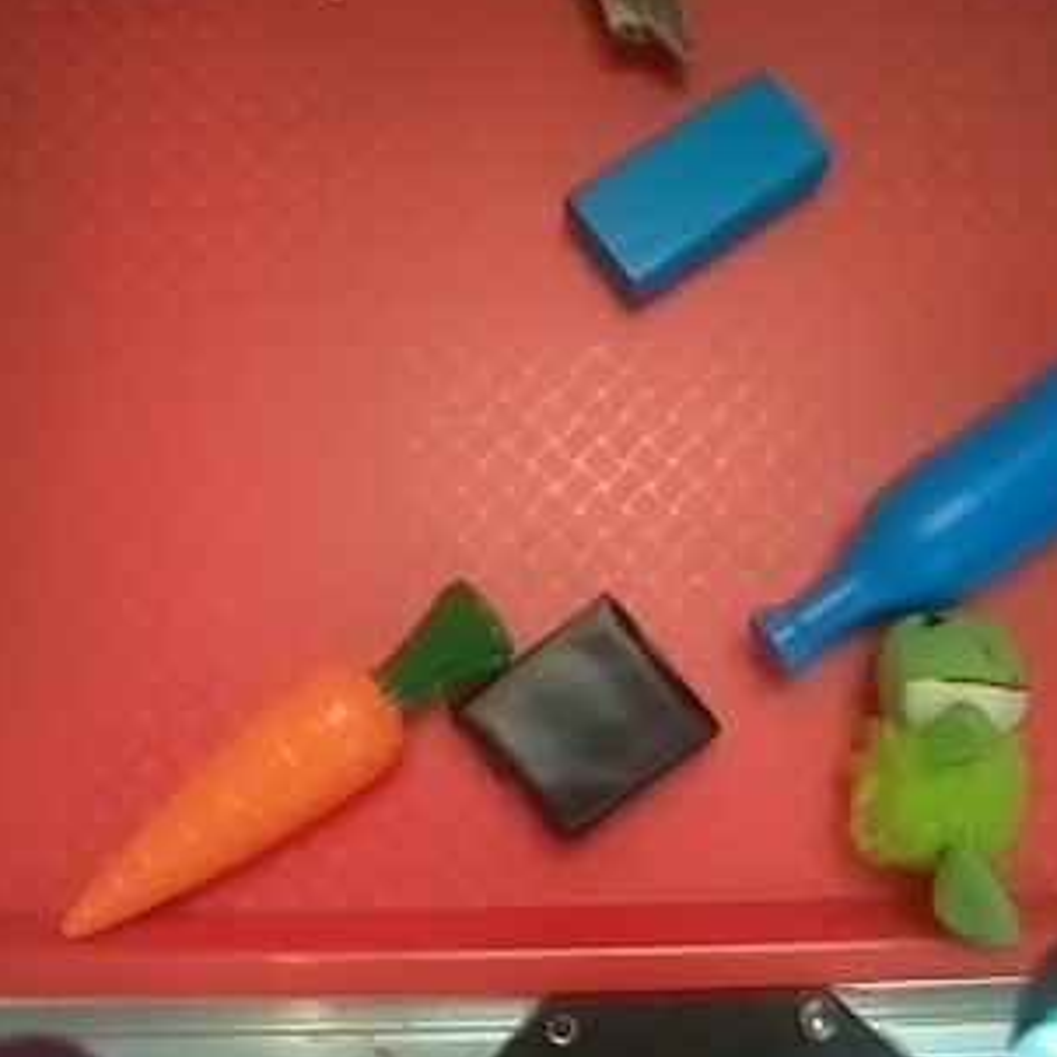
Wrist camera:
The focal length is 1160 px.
How far apart are the green plush toy at (943, 761) and the blue block at (698, 183) in real space, point to point? Roughly is fine. Spell it out.
Six inches.

Give the depth of the blue bottle at (971, 505) relative to the camera. Roughly is fine. Spell it out.
Ten inches.

please estimate depth for the green plush toy at (943, 761)
Roughly is fine. Spell it out.
Ten inches.

